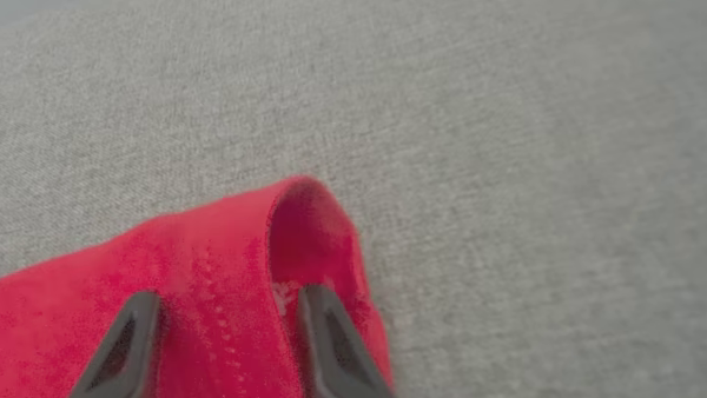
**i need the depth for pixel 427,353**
10 cm

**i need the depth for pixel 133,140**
15 cm

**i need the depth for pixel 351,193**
12 cm

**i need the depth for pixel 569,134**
12 cm

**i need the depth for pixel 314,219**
10 cm

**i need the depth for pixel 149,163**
14 cm

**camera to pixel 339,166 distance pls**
13 cm

